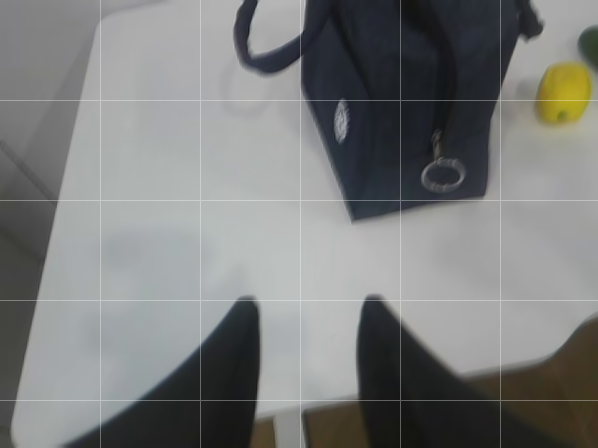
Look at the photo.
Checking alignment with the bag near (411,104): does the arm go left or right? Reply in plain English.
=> To center on the bag near (411,104), the arm must translate right.
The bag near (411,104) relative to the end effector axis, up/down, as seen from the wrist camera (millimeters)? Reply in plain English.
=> In the end effector frame, the vertical misalignment between the approach axis and the bag near (411,104) is 30 millimeters up.
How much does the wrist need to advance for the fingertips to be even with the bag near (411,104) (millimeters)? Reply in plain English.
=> Ignoring sideways offset, the bag near (411,104) is ahead of the fingertips along the gripper's axis by 222 millimeters.
